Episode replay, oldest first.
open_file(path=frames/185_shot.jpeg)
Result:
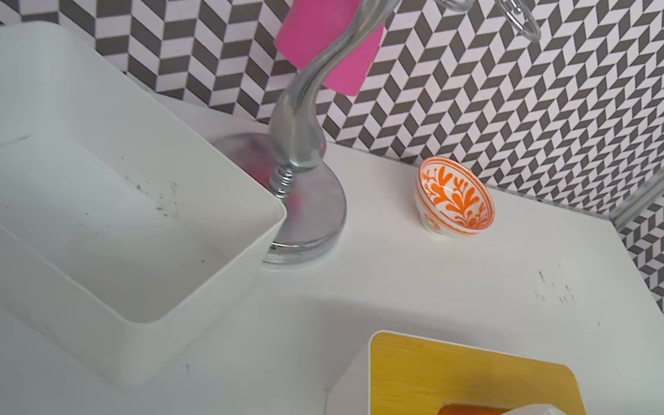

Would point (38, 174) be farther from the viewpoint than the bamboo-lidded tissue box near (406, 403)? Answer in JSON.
{"value": true}
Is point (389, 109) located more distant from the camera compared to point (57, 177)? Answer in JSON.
{"value": true}
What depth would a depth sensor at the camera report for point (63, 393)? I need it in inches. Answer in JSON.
{"value_in": 12.6}
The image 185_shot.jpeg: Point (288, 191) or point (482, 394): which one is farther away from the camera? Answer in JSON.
{"value": "point (288, 191)"}
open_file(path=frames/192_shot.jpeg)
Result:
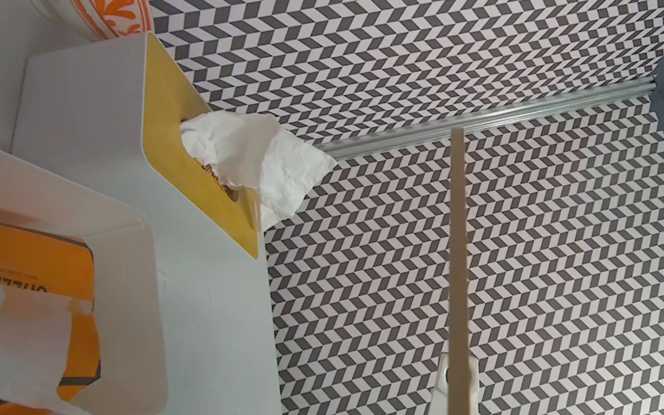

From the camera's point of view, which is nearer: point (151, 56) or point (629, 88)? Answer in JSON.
{"value": "point (151, 56)"}
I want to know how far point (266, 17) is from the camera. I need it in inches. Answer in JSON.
{"value_in": 25.0}
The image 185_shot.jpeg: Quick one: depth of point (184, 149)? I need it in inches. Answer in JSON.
{"value_in": 14.9}
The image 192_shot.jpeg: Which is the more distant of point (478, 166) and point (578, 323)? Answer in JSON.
{"value": "point (478, 166)"}
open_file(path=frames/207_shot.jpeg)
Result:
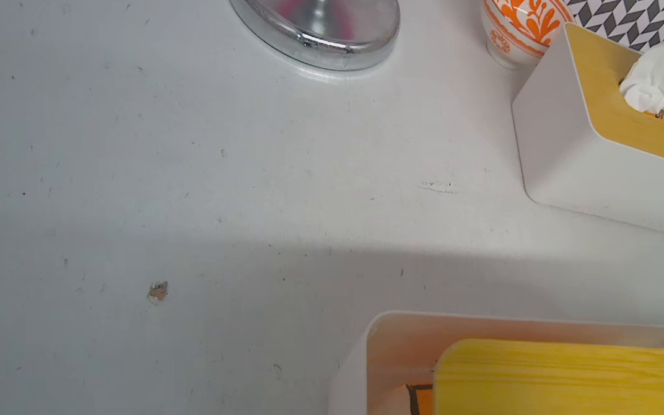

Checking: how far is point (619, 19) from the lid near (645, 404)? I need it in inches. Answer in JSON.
{"value_in": 23.3}
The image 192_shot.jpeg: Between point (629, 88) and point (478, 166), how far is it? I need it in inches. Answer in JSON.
{"value_in": 17.5}
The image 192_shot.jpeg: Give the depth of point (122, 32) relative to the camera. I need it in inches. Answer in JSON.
{"value_in": 18.5}
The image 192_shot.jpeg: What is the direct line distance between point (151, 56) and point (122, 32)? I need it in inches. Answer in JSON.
{"value_in": 2.9}
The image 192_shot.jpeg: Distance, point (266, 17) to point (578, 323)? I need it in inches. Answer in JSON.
{"value_in": 30.3}
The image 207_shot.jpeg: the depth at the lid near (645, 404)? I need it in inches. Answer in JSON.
{"value_in": 5.2}
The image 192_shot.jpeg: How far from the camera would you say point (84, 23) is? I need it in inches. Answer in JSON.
{"value_in": 17.5}
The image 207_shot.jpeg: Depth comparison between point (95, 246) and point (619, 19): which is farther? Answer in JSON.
{"value": "point (619, 19)"}
